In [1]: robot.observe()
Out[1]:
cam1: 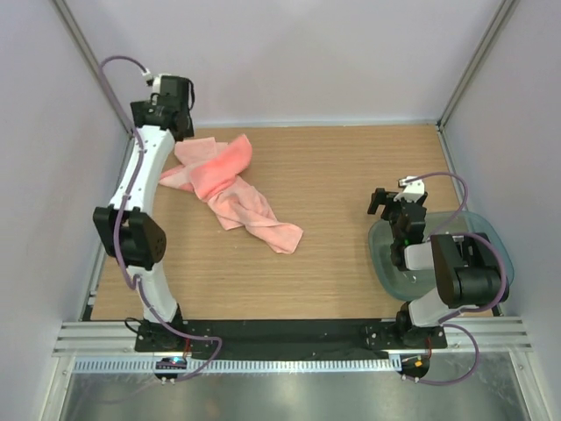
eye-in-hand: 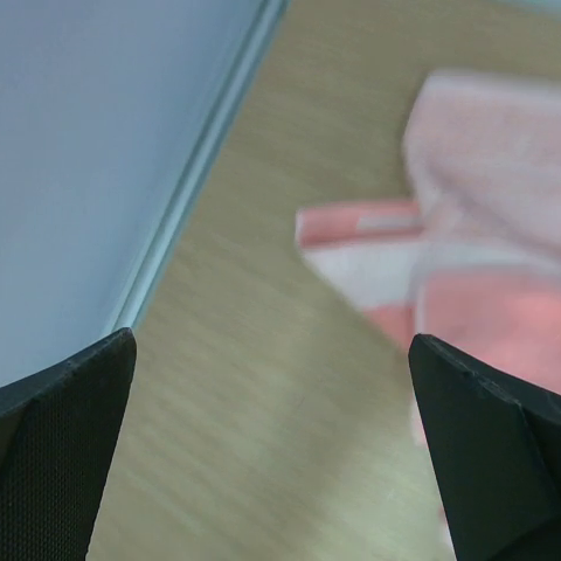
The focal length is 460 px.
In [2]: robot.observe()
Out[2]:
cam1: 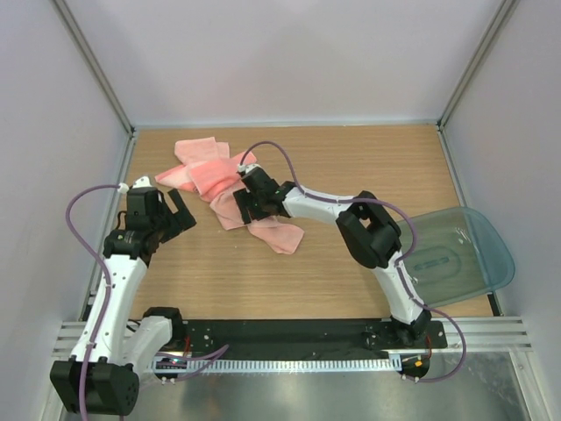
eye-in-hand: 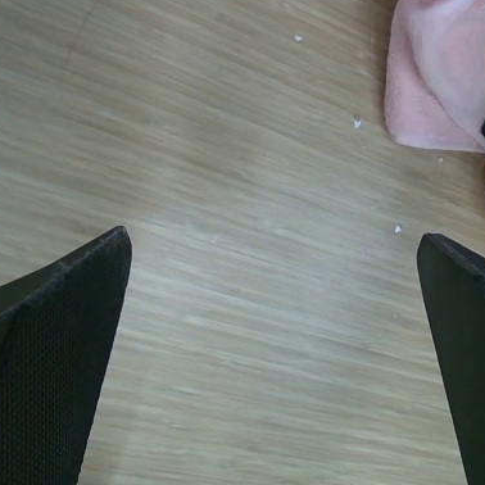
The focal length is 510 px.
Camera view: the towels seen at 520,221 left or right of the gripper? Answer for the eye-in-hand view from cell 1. right
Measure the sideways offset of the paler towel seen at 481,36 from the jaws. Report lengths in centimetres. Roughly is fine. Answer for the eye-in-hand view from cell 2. 11 to the right
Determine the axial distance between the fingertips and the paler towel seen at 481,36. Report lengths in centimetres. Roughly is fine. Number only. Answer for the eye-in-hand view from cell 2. 16
